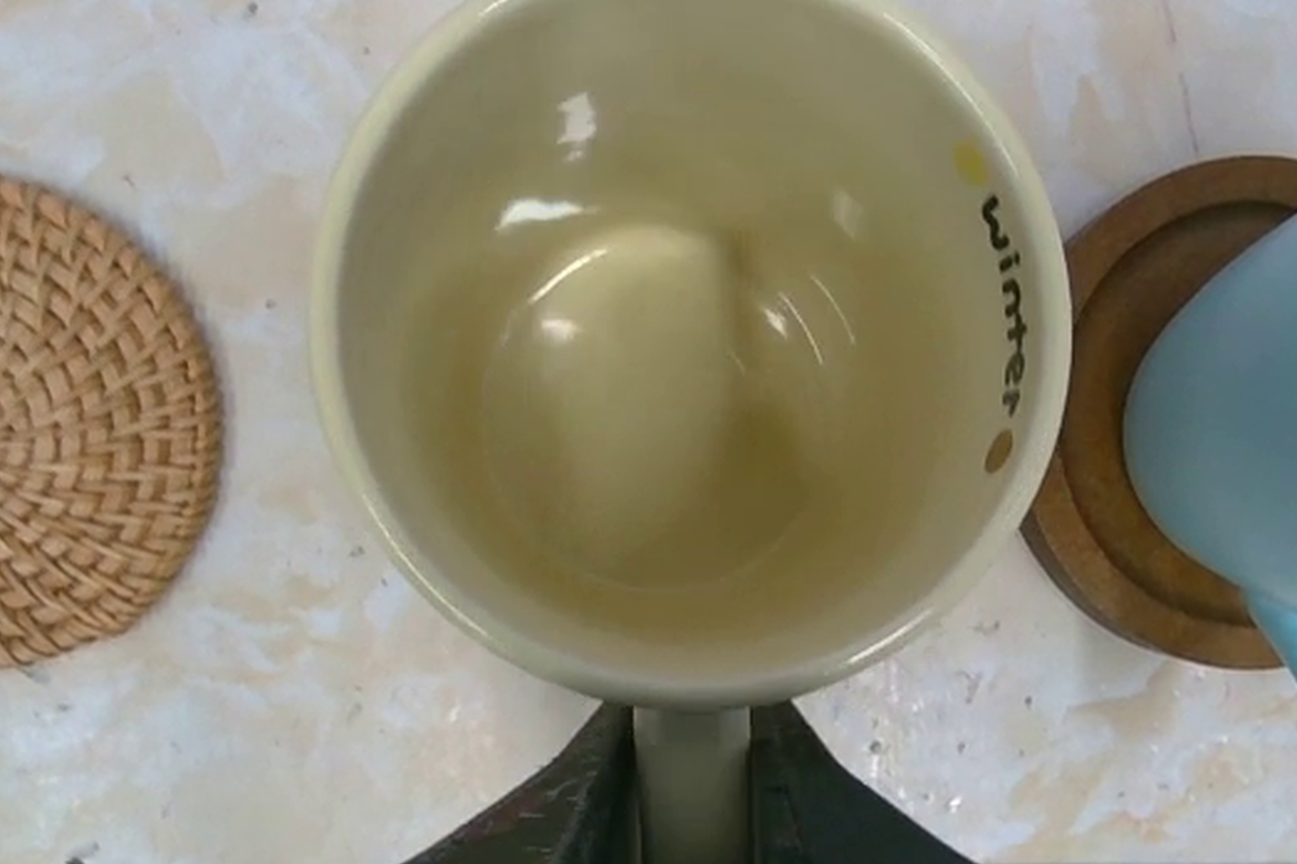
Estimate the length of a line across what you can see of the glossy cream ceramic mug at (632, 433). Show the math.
Physical size ~ 8.0 cm
Opposite edges: (421, 590), (1021, 148)
Size in pixels = sqrt((1021 - 421)**2 + (590 - 148)**2) = 745 px
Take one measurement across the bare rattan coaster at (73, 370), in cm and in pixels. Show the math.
Physical size ~ 8.4 cm
Opposite edges: (76, 206), (76, 644)
Size in pixels = 644 - 206 = 438 px
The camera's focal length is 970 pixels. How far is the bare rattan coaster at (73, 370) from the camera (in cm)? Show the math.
Distance from the camera = focal length * physical size / size in pixels = 970 * 8.4 / 438 = 18.6 cm
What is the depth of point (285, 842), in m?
0.199
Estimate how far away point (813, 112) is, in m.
0.118
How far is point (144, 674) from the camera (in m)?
0.194
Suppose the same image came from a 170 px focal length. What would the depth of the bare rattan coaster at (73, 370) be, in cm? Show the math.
Distance from the camera = focal length * physical size / size in pixels = 170 * 8.4 / 438 = 3.3 cm
